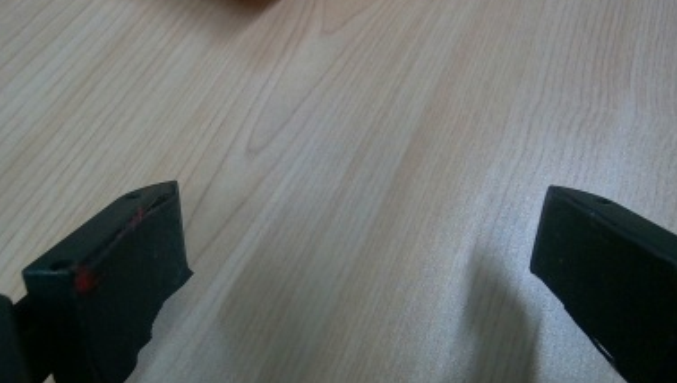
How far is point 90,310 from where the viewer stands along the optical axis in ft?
0.197

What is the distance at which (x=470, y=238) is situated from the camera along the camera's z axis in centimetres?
11.4

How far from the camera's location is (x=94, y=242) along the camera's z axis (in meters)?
0.064

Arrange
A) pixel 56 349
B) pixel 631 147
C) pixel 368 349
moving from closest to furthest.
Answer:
pixel 56 349
pixel 368 349
pixel 631 147

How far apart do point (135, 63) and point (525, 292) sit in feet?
0.525

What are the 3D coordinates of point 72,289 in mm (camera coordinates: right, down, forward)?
(-40, 15, 57)

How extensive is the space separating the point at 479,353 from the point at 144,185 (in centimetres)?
11.3

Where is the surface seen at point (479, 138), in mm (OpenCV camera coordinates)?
(46, -17, 128)

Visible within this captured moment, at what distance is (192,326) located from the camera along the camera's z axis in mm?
107

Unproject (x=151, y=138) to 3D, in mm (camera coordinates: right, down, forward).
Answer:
(-67, -19, 135)

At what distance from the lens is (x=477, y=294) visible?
0.354 feet

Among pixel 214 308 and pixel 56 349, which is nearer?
pixel 56 349

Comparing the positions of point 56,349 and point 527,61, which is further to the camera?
point 527,61

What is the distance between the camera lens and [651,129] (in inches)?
5.00

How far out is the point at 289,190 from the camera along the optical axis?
12.4 cm

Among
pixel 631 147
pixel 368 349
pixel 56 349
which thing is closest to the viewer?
pixel 56 349

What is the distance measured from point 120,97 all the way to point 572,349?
167mm

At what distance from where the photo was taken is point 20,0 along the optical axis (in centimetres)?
17.3

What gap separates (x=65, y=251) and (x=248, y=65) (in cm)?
10.4

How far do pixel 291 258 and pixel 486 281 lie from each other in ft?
0.181

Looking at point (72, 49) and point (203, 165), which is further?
point (72, 49)

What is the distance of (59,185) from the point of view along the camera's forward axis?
0.129 m

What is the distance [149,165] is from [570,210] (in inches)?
4.84
